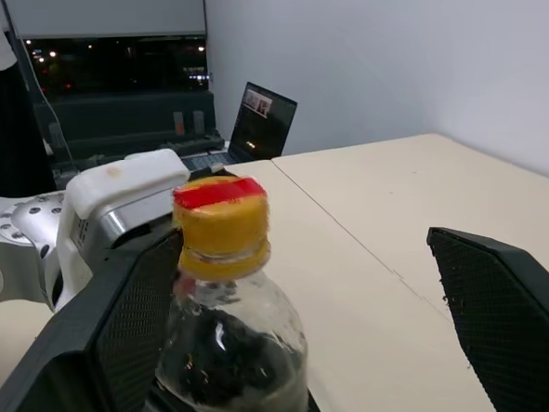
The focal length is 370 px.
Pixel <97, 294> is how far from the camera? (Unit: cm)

6.5

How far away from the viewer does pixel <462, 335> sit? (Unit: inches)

3.5

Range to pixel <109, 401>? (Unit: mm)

62

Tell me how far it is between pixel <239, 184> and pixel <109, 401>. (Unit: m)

0.066

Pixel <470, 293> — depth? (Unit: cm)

8.5

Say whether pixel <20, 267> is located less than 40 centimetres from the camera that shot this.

Yes.

